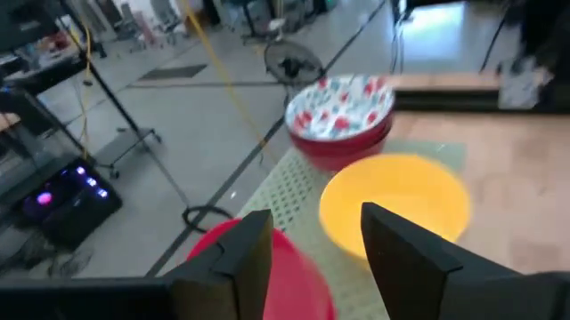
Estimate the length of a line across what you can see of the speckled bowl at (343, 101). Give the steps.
True size ≈ 11.1 cm
Edges: (287, 111), (390, 111)
Size in the image = 390 - 287 = 103 px
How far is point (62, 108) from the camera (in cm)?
353.3
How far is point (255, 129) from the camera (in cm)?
235.6
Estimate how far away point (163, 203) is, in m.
2.044
